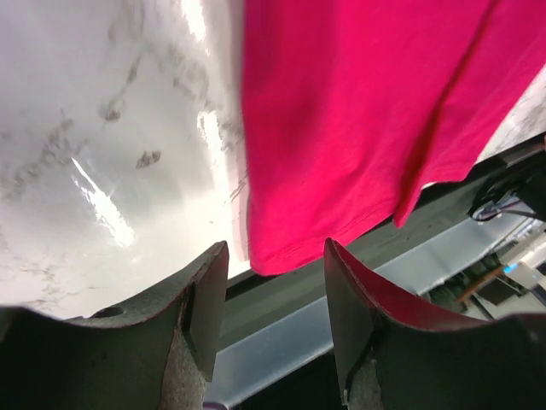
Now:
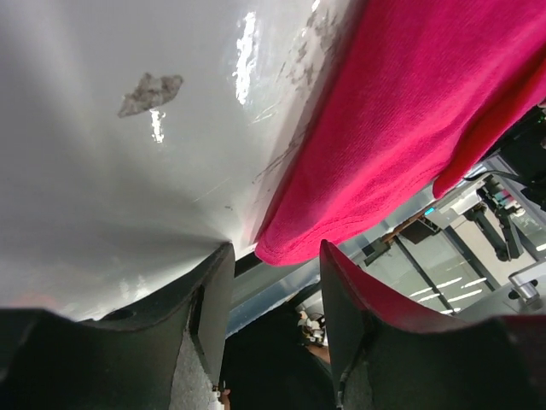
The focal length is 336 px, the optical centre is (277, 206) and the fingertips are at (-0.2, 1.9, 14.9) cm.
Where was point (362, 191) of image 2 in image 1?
[314, 216]
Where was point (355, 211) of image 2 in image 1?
[316, 232]
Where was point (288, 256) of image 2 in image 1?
[270, 265]
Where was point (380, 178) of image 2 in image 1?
[324, 207]
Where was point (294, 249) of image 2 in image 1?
[272, 260]
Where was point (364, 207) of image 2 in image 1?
[323, 230]
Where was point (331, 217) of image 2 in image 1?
[298, 236]
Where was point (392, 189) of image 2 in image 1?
[336, 216]
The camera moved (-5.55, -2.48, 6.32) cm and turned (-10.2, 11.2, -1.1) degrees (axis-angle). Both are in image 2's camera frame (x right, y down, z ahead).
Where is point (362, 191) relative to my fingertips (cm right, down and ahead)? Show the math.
In image 1: (314, 216)
Lens distortion: small
Corrected for the turn = (314, 216) rotated by (10.2, -11.2, 1.1) degrees = (248, 156)
Parallax in x = 248 - 362 = -114 px
Pixels from centre = 248 - 277 = -29 px
Depth = (focal length × move right - pixels from centre × move ahead) / parallax = (336 × (-5.55) - (-29) × 6.32) / (-114) = (-1864.8 - (-183.28)) / (-114) = -1681.52 / (-114) = 14.8 cm
Right of the camera = (x - centre x) × depth / focal length = (362 - 277) × 14.8 / 336 = 3.7 cm
Down from the camera = (y - centre y) × depth / focal length = (191 - 206) × 14.8 / 336 = -0.7 cm
Offset = (right, down, depth) - fingertips = (3.7, -0.7, 14.8) - (-0.2, 1.9, 14.9) = (3.9, -2.6, -0.1) cm
If I closed now, would that point be between the fingertips? no
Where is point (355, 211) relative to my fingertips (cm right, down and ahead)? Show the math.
In image 1: (316, 232)
Lens distortion: small
Corrected for the turn = (316, 232) rotated by (10.2, -11.2, 1.1) degrees = (250, 172)
Parallax in x = 250 - 355 = -105 px
Pixels from centre = 250 - 277 = -27 px
Depth = (focal length × move right - pixels from centre × move ahead) / parallax = (336 × (-5.55) - (-27) × 6.32) / (-105) = (-1864.8 - (-170.64)) / (-105) = -1694.16 / (-105) = 16.1 cm
Right of the camera = (x - centre x) × depth / focal length = (355 - 277) × 16.1 / 336 = 3.7 cm
Down from the camera = (y - centre y) × depth / focal length = (211 - 206) × 16.1 / 336 = 0.2 cm
Offset = (right, down, depth) - fingertips = (3.7, 0.2, 16.1) - (-0.2, 1.9, 14.9) = (3.9, -1.7, 1.2) cm
If I closed now, would that point be between the fingertips? no
